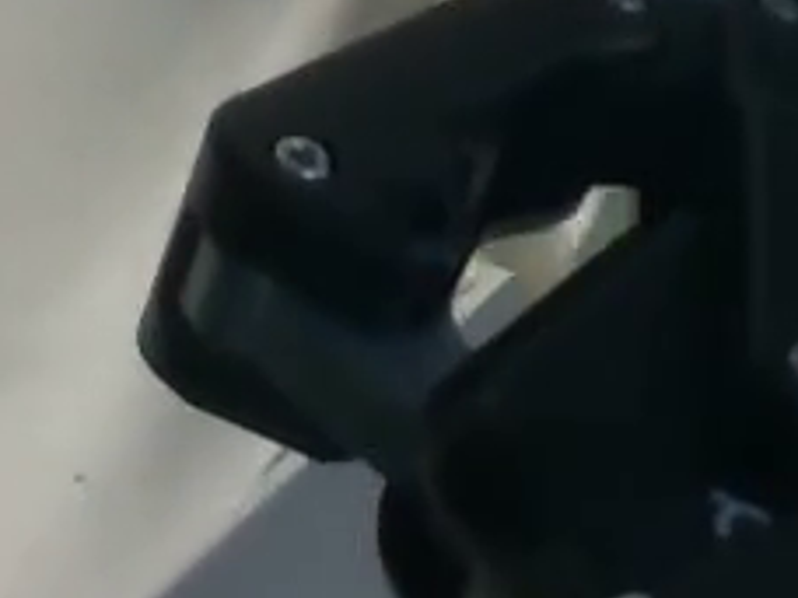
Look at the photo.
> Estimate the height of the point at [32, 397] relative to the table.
About 0.0 cm.
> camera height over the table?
About 35.4 cm.
